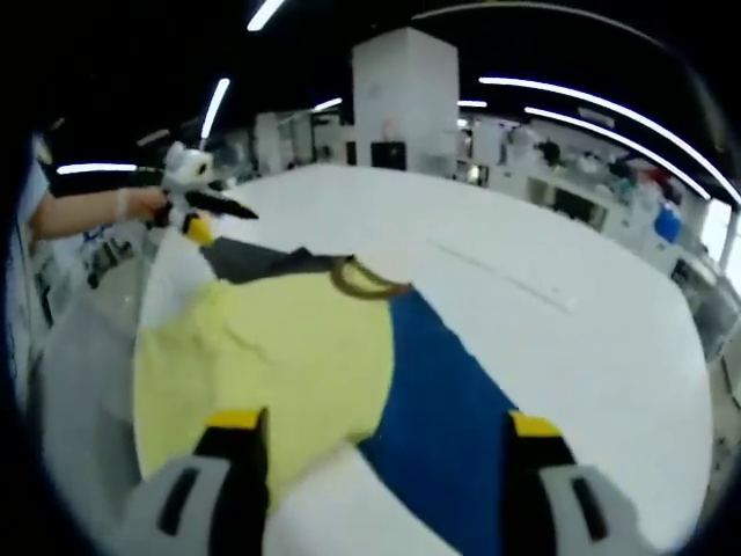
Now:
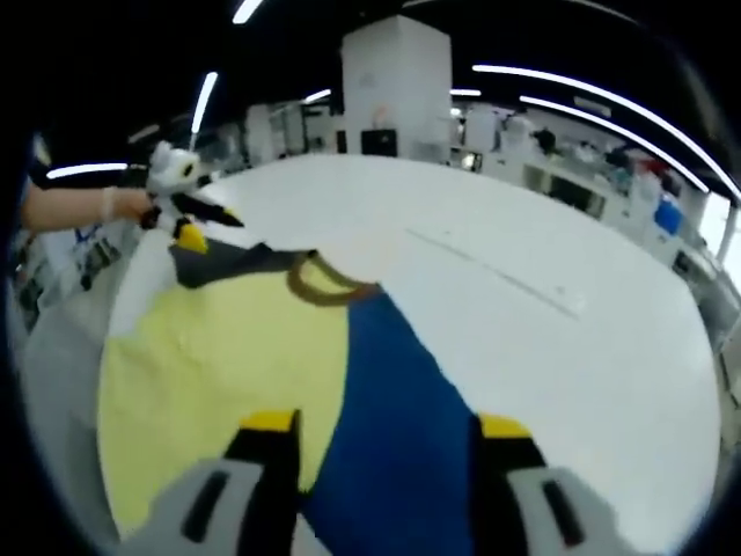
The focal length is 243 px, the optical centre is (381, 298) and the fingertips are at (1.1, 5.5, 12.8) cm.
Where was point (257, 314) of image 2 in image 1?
[308, 306]
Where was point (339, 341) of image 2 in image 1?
[384, 330]
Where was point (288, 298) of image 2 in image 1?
[334, 294]
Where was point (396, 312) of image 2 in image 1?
[427, 306]
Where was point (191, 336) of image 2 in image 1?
[239, 326]
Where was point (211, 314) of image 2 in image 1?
[259, 307]
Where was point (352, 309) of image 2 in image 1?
[392, 304]
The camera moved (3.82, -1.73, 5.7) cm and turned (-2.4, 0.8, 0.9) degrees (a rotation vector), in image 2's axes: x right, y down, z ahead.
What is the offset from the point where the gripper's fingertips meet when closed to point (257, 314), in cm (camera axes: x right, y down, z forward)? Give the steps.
Same point in image 1: (308, 306)
Lens distortion: too large to triangulate
Depth ≈ 24.2 cm
Right of the camera ≈ -13.6 cm
Down from the camera ≈ 1.8 cm
Offset = (right, down, depth) - fingertips = (-13.6, 1.8, 24.2) - (1.1, 5.5, 12.8) = (-14.7, -3.7, 11.4) cm
Is that point where the fingertips would close? no
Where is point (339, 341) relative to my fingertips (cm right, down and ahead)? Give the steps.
Same point in image 1: (384, 330)
Lens distortion: small
With the camera's turn undone = (384, 330) rotated by (2.4, -0.8, -0.9) degrees = (381, 320)
Shift in x = 381 - 339 = 42 px
Pixels from centre = 381 - 381 = 0 px
Depth = (focal length · move right - pixels from centre · move ahead) / shift = (243 · 3.82 - 0 · 5.7) / 42 = (928.26 - 0) / 42 = 928.26 / 42 = 22.1 cm
Right of the camera = (x - centre x) · depth / focal length = (339 - 381) · 22.1 / 243 = -3.8 cm
Down from the camera = (y - centre y) · depth / focal length = (341 - 298) · 22.1 / 243 = 3.9 cm
Offset = (right, down, depth) - fingertips = (-3.8, 3.9, 22.1) - (1.1, 5.5, 12.8) = (-4.9, -1.6, 9.3) cm
Is that point where the fingertips would close? no
